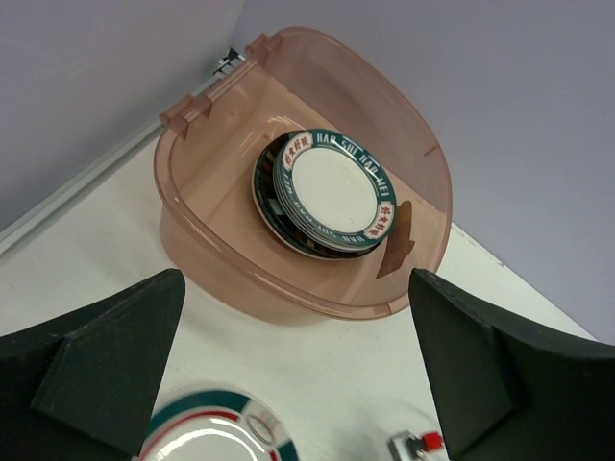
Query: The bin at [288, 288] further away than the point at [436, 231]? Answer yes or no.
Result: No.
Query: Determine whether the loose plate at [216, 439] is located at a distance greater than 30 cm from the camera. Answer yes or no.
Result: Yes.
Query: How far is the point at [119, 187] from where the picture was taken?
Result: Around 46.3 cm.
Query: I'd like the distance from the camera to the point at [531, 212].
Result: Around 67.7 cm.
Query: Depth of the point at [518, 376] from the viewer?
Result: Around 7.3 cm.
